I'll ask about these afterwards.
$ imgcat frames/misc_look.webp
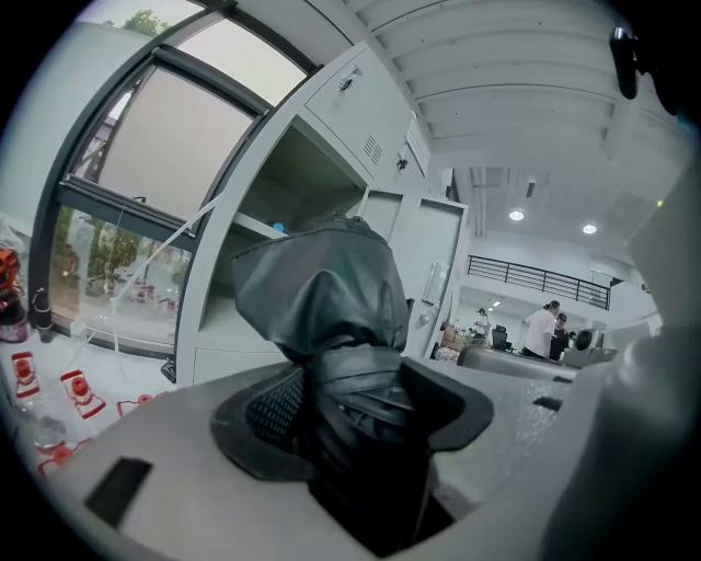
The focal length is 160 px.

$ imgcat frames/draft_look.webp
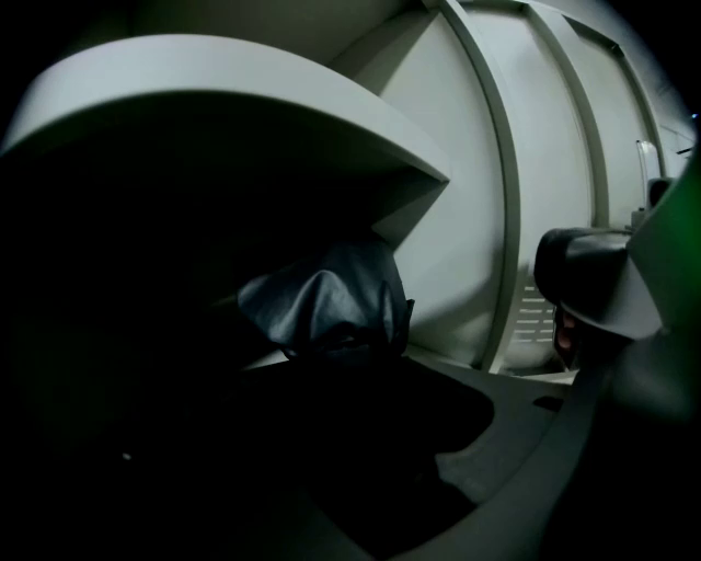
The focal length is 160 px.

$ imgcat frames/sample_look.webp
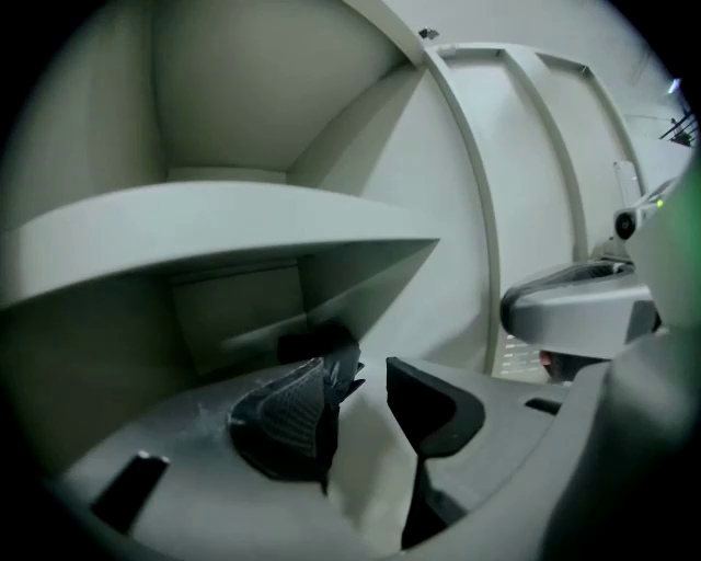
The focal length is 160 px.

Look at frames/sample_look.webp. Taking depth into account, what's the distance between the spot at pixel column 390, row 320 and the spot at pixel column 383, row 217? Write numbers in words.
eighteen centimetres
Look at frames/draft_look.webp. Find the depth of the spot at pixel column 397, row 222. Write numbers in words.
eighteen centimetres
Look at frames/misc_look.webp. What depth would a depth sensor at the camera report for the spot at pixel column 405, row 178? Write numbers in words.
fifty-three centimetres
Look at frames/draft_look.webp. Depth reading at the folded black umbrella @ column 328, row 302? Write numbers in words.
nine centimetres
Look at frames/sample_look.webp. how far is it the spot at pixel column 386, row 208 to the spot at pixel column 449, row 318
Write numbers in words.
fourteen centimetres
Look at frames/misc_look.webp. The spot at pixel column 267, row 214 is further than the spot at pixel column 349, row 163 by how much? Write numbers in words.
twenty-six centimetres
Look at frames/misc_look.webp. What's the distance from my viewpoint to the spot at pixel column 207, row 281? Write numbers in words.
twenty centimetres
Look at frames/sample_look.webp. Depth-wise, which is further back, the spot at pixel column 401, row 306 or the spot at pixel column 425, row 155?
the spot at pixel column 401, row 306
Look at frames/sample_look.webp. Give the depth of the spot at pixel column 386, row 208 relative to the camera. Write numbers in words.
nine centimetres
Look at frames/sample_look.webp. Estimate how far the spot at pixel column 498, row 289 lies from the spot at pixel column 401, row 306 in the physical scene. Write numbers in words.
twelve centimetres
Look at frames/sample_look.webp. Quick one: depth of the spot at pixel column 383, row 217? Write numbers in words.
nine centimetres
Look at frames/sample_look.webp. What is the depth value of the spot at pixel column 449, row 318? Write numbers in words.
seventeen centimetres
